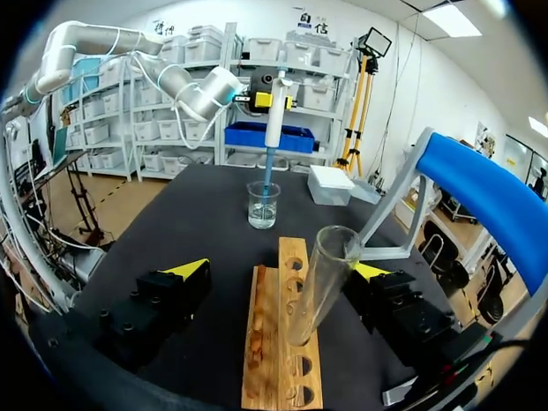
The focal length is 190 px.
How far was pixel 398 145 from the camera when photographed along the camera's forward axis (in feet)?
7.022

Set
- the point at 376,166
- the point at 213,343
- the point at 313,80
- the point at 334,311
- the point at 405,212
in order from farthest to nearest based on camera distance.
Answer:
the point at 376,166 → the point at 405,212 → the point at 313,80 → the point at 334,311 → the point at 213,343

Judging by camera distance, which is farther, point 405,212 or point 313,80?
point 405,212

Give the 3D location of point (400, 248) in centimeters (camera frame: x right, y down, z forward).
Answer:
(27.9, 9.9, 33.7)

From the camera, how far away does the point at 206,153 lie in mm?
2008

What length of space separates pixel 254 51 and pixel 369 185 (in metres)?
1.550

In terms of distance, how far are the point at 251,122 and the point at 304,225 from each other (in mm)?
1982

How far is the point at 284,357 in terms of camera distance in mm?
117

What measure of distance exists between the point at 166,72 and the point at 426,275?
89.4cm

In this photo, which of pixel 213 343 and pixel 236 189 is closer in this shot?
pixel 213 343

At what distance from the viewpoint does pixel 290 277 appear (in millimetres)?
194

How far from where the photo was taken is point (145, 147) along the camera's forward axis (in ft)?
6.592

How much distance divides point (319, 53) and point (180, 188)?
1670mm

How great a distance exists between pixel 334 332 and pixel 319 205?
33.6 centimetres

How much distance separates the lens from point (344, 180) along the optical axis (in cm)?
49.2

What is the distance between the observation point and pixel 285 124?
2.099 meters

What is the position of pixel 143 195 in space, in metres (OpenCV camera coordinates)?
(-1.475, -0.097, 1.725)

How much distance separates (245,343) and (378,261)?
11.54 inches

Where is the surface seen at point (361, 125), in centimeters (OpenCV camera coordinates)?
(91.6, -83.2, 167.0)

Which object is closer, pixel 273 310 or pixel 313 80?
pixel 273 310

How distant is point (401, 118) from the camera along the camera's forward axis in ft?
6.320

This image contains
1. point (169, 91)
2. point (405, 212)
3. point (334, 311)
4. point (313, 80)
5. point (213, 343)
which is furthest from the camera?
point (405, 212)

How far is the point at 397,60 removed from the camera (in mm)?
1467
